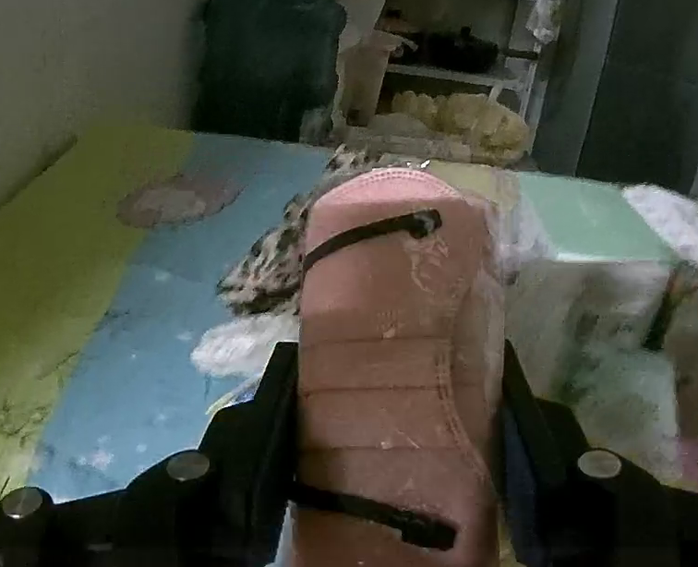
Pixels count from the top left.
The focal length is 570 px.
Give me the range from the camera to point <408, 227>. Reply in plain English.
Its depth is about 11.6 centimeters.
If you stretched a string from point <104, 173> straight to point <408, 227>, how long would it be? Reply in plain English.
Just about 34.9 centimeters.
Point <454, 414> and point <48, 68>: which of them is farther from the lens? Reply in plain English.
I'd go with point <48, 68>.
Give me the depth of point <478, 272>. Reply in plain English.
Estimated at 11.0 centimeters.
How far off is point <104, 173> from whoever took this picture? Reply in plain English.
Point <104, 173> sits about 39.5 centimeters away.
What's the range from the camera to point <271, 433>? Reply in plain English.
That's 9.5 centimeters.
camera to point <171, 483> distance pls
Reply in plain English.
Maybe 8.1 centimeters.
